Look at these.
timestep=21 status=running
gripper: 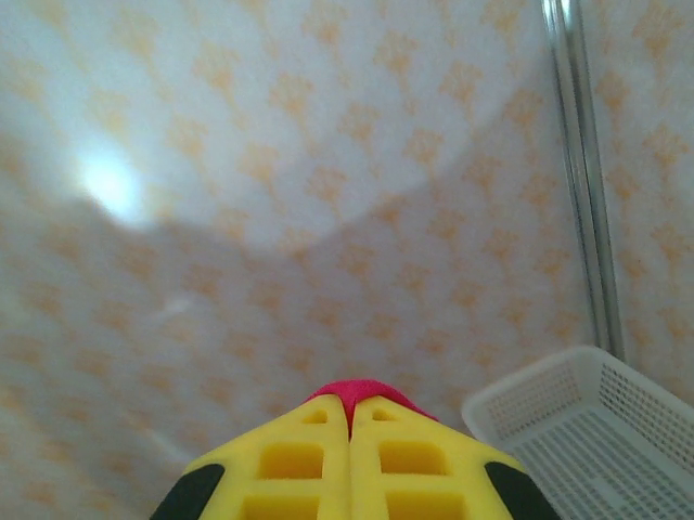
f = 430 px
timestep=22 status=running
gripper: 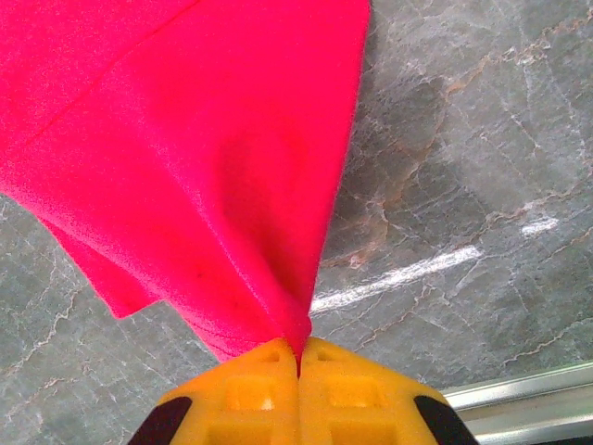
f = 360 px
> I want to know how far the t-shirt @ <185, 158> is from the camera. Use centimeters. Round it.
17 centimetres
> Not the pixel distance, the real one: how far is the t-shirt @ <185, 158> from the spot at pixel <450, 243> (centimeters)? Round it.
13 centimetres
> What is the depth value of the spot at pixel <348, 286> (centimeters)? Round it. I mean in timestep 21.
64 centimetres
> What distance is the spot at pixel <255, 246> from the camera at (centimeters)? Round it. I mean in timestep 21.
60 centimetres
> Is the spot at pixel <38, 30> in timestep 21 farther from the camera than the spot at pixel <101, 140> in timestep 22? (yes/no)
yes
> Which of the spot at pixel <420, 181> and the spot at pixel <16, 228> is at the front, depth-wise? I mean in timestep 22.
the spot at pixel <420, 181>
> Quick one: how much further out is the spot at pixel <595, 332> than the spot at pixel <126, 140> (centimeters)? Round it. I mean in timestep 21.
19 centimetres
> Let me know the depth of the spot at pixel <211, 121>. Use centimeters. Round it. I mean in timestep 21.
53 centimetres
